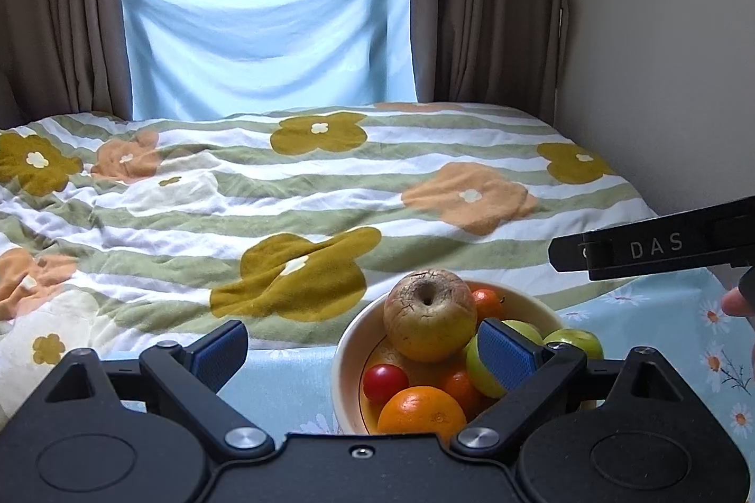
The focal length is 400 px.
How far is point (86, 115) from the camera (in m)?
1.14
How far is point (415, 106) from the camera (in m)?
1.21
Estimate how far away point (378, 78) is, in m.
1.47
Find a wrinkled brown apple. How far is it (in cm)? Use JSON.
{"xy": [428, 311], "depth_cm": 27.2}
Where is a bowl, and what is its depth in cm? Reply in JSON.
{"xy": [364, 347], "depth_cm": 30.2}
